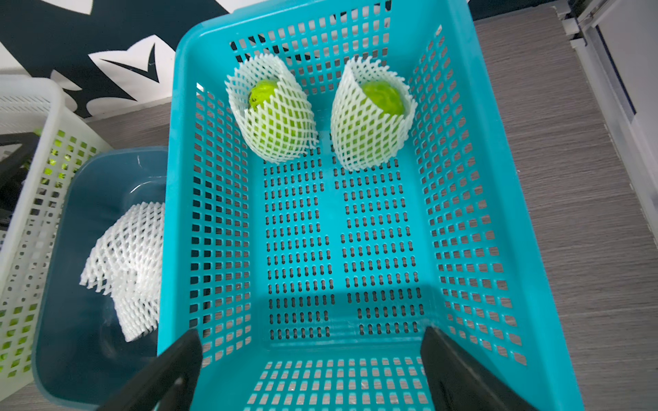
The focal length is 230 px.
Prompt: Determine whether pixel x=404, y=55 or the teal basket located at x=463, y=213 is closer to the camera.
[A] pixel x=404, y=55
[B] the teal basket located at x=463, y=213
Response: B

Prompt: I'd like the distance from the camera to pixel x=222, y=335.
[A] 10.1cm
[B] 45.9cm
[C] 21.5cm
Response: C

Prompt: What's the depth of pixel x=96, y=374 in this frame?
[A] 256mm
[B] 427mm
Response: A

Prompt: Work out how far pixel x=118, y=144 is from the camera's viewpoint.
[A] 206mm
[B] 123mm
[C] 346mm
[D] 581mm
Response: C

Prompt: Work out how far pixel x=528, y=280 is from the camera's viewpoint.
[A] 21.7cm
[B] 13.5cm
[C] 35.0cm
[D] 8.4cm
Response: B

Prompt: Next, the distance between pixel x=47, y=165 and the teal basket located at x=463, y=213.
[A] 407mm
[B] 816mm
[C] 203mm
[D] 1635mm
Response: A

